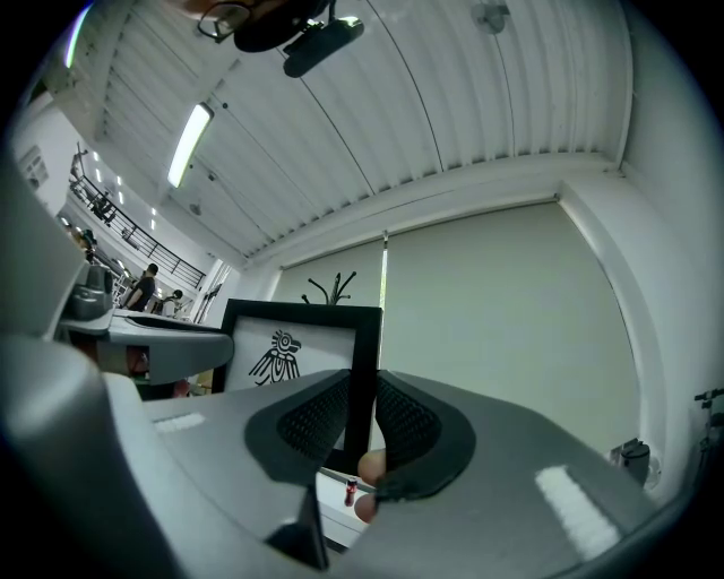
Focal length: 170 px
* **distant one of the point at <296, 175>, the point at <379, 156>:** The point at <296, 175>
* **range to the point at <251, 225>:** 2.2 m
* **camera depth of the point at <479, 339>:** 0.9 m
* **the point at <396, 210> z-depth:** 1.5 m
* **distance from camera to the point at <346, 288>:** 1.6 m
